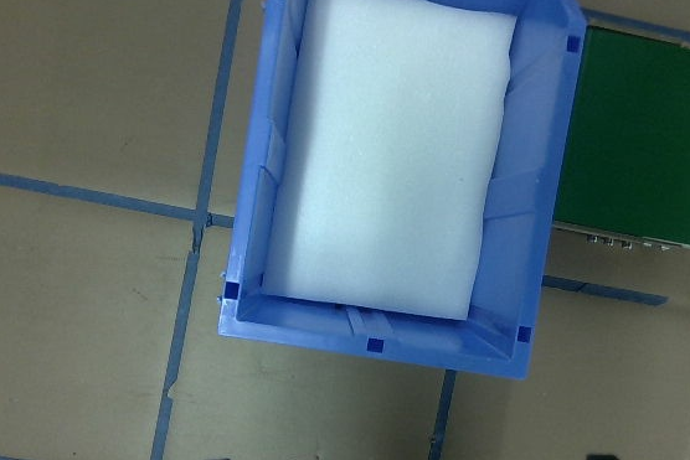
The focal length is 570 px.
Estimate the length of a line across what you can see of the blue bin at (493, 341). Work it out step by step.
Physical size: about 19.6 cm
Edge pixels: (249, 131), (557, 176)
Size in the image = sqrt((557 - 249)^2 + (176 - 131)^2) = 311 px
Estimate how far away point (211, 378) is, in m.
0.491
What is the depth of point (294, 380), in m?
0.494
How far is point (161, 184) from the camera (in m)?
0.483
